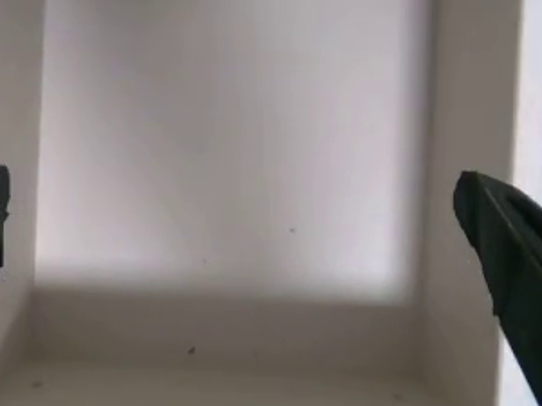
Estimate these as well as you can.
Q1. How far from the camera would you say the spot at x=279, y=280 is?
A. 48.9 cm
B. 31.7 cm
C. 116.2 cm
D. 75.4 cm
A1. A. 48.9 cm

Q2. Camera distance of the spot at x=391, y=136?
A. 136.8 cm
B. 50.2 cm
C. 225.9 cm
D. 82.8 cm
A2. B. 50.2 cm

Q3. I need the actual distance from the spot at x=219, y=6 to the spot at x=197, y=163, not the on-screen one.
A. 28.1 cm
B. 6.2 cm
C. 13.2 cm
A3. C. 13.2 cm

Q4. The spot at x=197, y=163 — depth?
A. 92.3 cm
B. 25.1 cm
C. 48.1 cm
A4. C. 48.1 cm

Q5. How far apart are the spot at x=279, y=280 and the spot at x=391, y=136 in real space, point to point?
A. 61.9 cm
B. 125.8 cm
C. 15.0 cm
D. 30.5 cm
A5. C. 15.0 cm

Q6. How distant is the spot at x=114, y=55 from the spot at x=87, y=103?
A. 4.6 cm
B. 2.3 cm
A6. A. 4.6 cm

Q7. Say the depth of the spot at x=219, y=6.
A. 28.9 cm
B. 17.2 cm
C. 48.7 cm
D. 82.0 cm
A7. C. 48.7 cm

Q8. Say the depth of the spot at x=114, y=55.
A. 47.3 cm
B. 27.4 cm
C. 81.3 cm
D. 140.1 cm
A8. A. 47.3 cm

